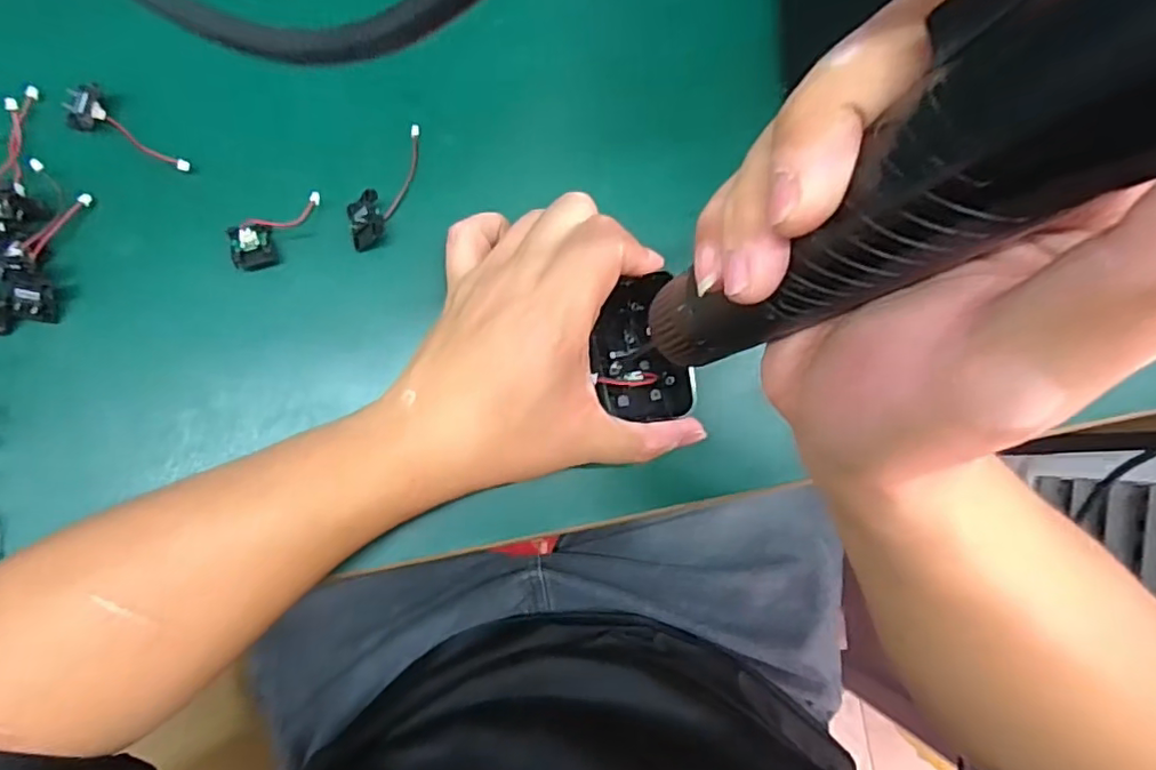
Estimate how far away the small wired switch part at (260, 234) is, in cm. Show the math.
Edge pixels: (229, 245), (320, 205)
Real size ≈ 4.9 cm
Apparent size = √((320 − 229)² + (245 − 205)²) = 99 px
Focal length ≈ 640 px
Depth = focal length × real size ÷ apparent size = 640 × 4.9 ÷ 99 = 31.7 cm
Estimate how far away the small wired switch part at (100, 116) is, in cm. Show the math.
Edge pixels: (64, 108), (190, 161)
Real size ≈ 6.6 cm
Apparent size = √((190 − 64)² + (161 − 108)²) = 137 px
Depth = focal length × real size ÷ apparent size = 640 × 6.6 ÷ 137 = 30.8 cm
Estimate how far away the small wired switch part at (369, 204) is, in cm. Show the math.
Edge pixels: (417, 124), (354, 249)
Real size ≈ 6.9 cm
Apparent size = √((417 − 354)² + (249 − 124)²) = 140 px
Depth = focal length × real size ÷ apparent size = 640 × 6.9 ÷ 140 = 31.5 cm
